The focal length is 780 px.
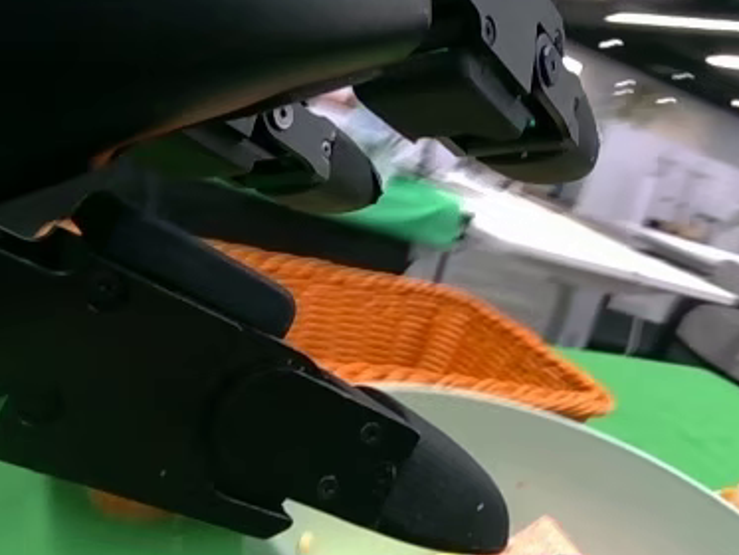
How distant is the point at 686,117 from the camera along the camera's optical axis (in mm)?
5541

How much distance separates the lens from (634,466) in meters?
0.318

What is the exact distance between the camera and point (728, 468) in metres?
0.610

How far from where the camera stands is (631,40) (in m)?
5.523

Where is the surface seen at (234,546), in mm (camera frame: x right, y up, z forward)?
(-59, -118, 351)

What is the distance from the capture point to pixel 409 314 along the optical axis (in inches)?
21.38

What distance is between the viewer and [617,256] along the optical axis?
1.446 meters

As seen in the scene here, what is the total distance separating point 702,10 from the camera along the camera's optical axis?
535.7 centimetres

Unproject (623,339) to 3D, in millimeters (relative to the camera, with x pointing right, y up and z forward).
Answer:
(515, -127, 1536)

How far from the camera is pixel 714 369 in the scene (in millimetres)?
1894

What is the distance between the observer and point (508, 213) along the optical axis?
1.504 metres

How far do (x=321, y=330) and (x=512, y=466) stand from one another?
0.203 m

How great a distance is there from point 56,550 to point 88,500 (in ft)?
0.123

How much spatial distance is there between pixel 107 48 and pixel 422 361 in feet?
1.596

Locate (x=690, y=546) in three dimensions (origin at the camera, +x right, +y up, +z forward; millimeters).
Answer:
(118, -99, 276)
